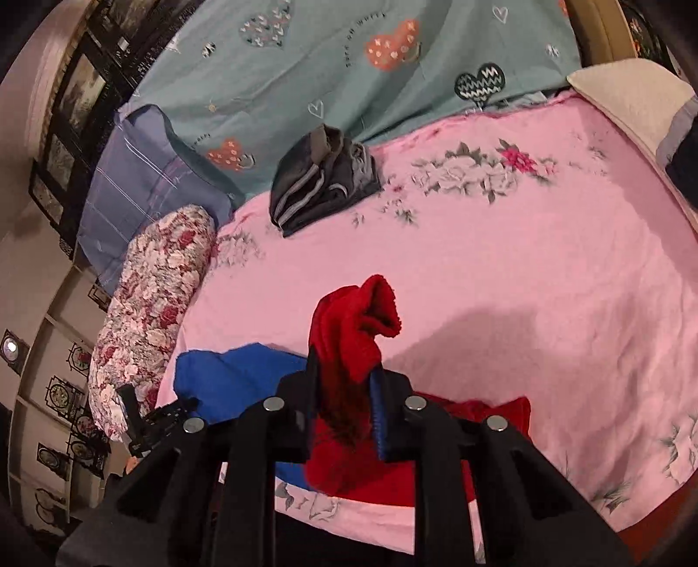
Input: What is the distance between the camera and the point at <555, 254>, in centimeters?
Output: 26.2cm
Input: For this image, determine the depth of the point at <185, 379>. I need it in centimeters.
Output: 45.4cm
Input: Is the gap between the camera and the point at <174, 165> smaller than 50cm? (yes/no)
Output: no
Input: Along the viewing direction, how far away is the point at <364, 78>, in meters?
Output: 0.502m
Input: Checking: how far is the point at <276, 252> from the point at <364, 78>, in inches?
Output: 18.9in
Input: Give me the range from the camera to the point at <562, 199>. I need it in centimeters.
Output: 29.9cm
